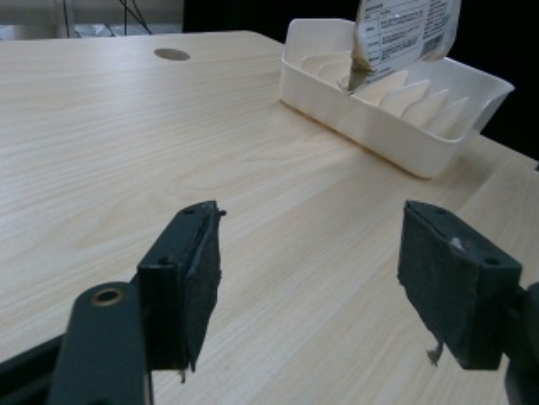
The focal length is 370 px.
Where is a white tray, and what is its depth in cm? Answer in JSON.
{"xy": [389, 120], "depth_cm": 36.0}
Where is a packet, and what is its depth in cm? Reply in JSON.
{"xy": [406, 29], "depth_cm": 31.0}
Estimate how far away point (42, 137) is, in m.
0.30
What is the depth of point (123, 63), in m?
0.46
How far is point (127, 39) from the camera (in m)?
0.53
